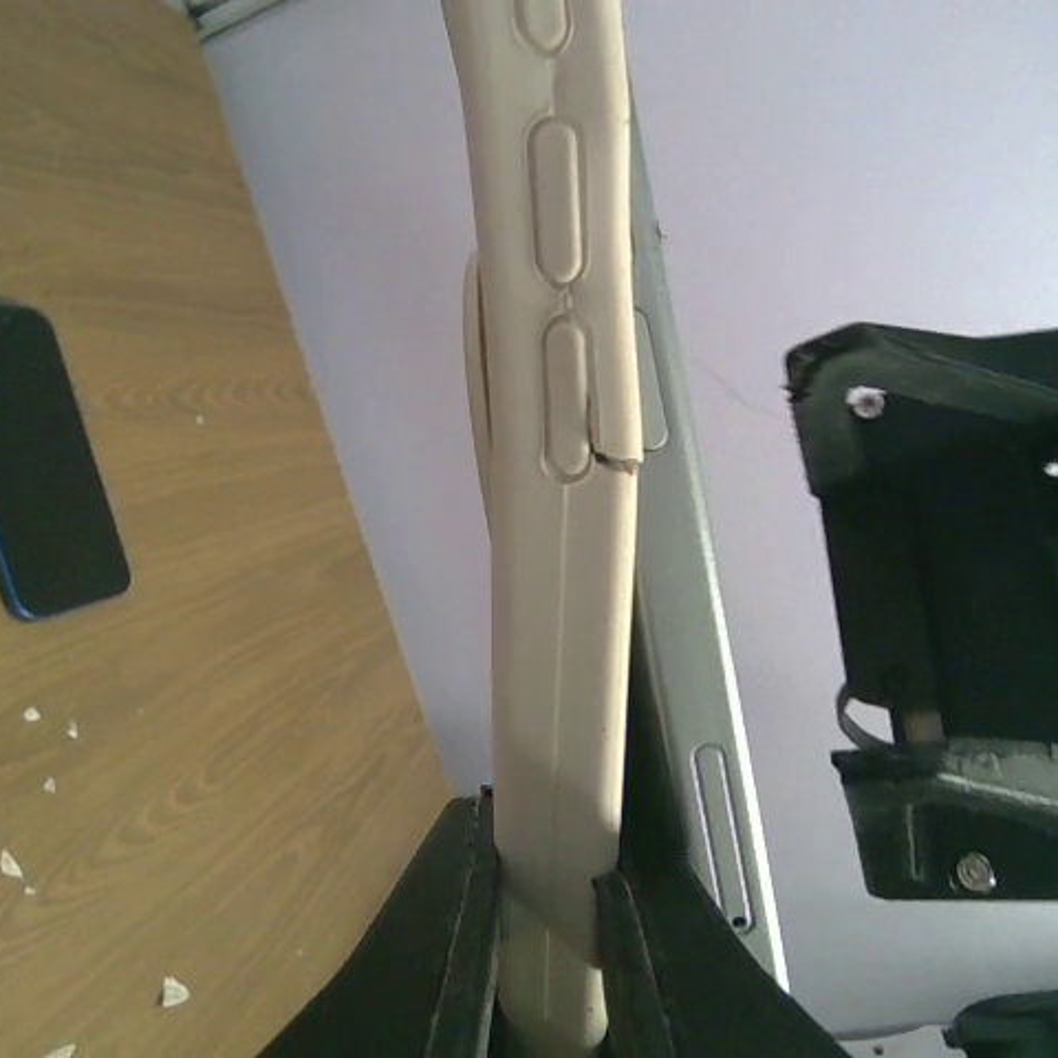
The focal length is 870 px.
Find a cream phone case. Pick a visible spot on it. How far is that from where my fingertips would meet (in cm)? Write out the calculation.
Where the fingertips would meet: at (552, 848), depth: about 9.5 cm
Cream phone case: at (541, 65), depth: about 6.0 cm
Ahead = object depth - fingertip depth = 6.0 - 9.5 = -3.5 cm
Right of the fingertips: about -0.1 cm
Down from the fingertips: about -6.7 cm
Total distance = sqrt(ahead^2 + right^2 + down^2) = sqrt((-3.5)^2 + (-0.1)^2 + (-6.7)^2) = 7.6 cm
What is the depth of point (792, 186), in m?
0.637
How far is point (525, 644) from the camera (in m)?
0.069
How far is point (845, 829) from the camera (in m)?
0.727
